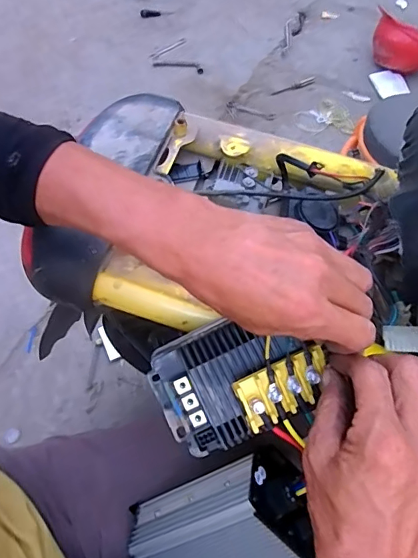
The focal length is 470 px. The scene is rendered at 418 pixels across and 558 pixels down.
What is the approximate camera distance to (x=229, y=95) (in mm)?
1410

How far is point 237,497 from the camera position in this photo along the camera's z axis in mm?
418

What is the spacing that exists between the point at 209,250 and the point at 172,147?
0.246 meters

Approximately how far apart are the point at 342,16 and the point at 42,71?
43.70 inches

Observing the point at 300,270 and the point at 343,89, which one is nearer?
the point at 300,270

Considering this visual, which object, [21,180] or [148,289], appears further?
[148,289]

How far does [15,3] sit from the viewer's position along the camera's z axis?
1.456 meters

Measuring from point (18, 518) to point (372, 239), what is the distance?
0.439m

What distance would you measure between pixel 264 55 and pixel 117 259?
132.2cm

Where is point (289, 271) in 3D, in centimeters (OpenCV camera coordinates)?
(5.0, -0.6, 29.9)

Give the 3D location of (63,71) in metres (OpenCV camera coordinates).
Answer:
(-0.477, -0.679, 1.428)

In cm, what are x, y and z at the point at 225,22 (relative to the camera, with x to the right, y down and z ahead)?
(5.9, -93.4, 158.9)

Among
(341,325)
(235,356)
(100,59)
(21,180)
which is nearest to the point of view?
(341,325)

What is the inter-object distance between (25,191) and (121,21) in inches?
56.40

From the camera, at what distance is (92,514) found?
0.515 metres

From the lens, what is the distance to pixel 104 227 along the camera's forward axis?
1.029 ft

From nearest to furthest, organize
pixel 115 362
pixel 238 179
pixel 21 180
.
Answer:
pixel 21 180
pixel 238 179
pixel 115 362

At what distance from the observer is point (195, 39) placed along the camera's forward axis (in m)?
1.516

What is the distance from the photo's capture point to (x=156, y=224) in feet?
1.030

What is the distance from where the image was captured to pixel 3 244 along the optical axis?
103.8cm

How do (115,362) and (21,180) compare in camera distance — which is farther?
(115,362)

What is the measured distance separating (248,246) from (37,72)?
1.443 meters

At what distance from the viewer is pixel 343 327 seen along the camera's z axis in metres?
0.297
